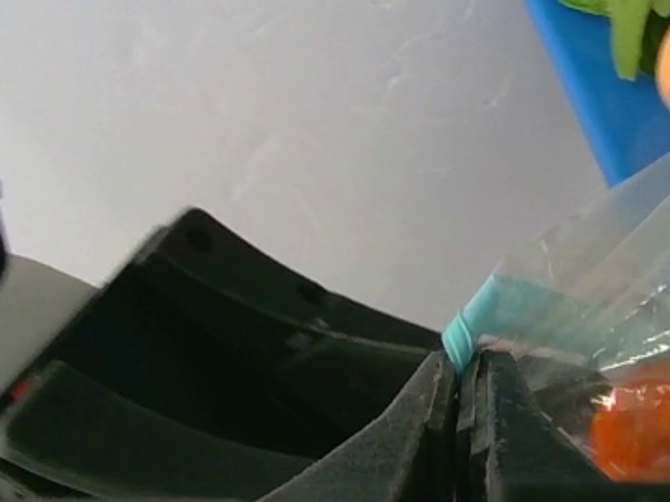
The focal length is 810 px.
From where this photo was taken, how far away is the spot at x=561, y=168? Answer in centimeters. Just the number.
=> 68.2
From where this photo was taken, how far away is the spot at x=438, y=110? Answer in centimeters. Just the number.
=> 65.8
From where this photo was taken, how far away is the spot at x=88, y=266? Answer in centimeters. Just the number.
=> 68.3
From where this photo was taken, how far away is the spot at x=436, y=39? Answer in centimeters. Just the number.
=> 63.9
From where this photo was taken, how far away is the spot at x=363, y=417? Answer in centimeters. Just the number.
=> 21.0
